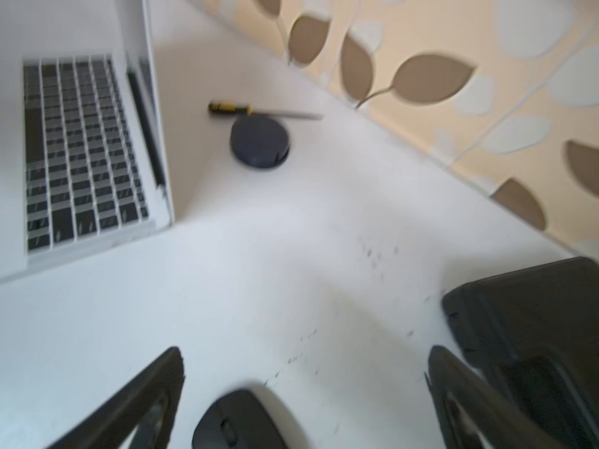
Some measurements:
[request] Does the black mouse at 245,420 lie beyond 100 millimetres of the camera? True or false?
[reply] true
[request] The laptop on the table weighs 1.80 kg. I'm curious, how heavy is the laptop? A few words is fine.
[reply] It weighs 1.80 kg.
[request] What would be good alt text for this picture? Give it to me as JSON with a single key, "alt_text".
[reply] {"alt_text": "A white tabletop with an open laptop, a screwdriver, a round dark object, a black mouse and a black case, beside a wall with a leaf pattern."}
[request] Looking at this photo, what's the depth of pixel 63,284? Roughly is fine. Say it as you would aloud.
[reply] two hundred thirty-two millimetres
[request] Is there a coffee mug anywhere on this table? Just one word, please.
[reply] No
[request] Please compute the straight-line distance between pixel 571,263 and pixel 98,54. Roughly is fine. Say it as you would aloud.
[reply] six hundred seventy-eight millimetres
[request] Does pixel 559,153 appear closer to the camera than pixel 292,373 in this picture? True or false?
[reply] false
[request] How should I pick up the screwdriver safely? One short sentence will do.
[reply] Grip it by the handle and keep the tip pointed away from people.
